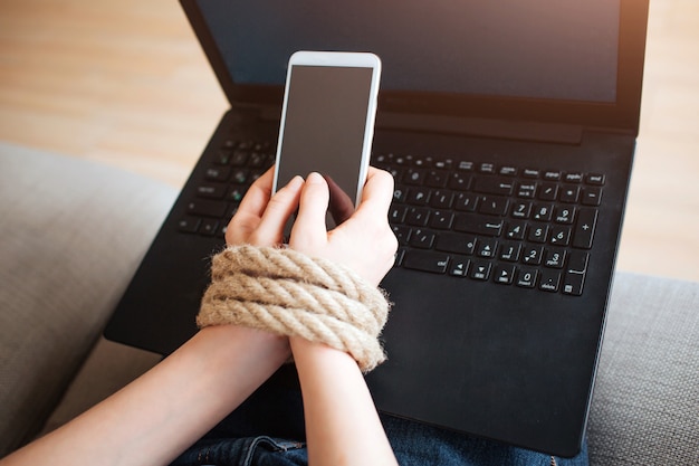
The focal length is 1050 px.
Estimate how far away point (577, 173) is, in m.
0.845
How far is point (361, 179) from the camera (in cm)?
77.2
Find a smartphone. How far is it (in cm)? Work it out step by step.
Pixel: (328, 123)
Endpoints: (328, 228), (333, 51)
Size in pixels = √((333 − 328)² + (228 − 51)²) = 177 px
True size ≈ 13.3 cm
Distance from the camera = focal length × true size / size in pixels = 1050 × 13.3 / 177 = 78.9 cm
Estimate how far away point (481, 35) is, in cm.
84.6
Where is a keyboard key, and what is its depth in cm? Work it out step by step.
Pixel: (425, 260)
Endpoints: (403, 258), (448, 264)
Size in pixels = √((448 − 403)² + (264 − 258)²) = 45 px
True size ≈ 3.6 cm
Distance from the camera = focal length × true size / size in pixels = 1050 × 3.6 / 45 = 84.0 cm
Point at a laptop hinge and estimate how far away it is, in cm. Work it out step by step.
Pixel: (481, 126)
Endpoints: (376, 120), (582, 135)
Size in pixels = √((582 − 376)² + (135 − 120)²) = 207 px
True size ≈ 17.6 cm
Distance from the camera = focal length × true size / size in pixels = 1050 × 17.6 / 207 = 89.3 cm
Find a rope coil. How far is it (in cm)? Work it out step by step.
Pixel: (297, 301)
Endpoints: (212, 276), (384, 323)
Size in pixels = √((384 − 212)² + (323 − 276)²) = 178 px
True size ≈ 12.0 cm
Distance from the camera = focal length × true size / size in pixels = 1050 × 12.0 / 178 = 70.8 cm
